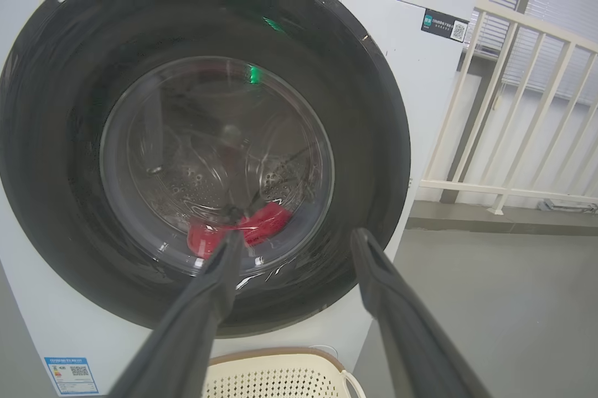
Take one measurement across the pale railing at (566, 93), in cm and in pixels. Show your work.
Physical span ≈ 87.1 cm
Edges: (535, 197), (584, 37)
Span in pixels = √((584 − 535)² + (197 − 37)²) = 167 px
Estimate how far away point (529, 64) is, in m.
1.25
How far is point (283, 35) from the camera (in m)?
0.27
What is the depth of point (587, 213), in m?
1.77
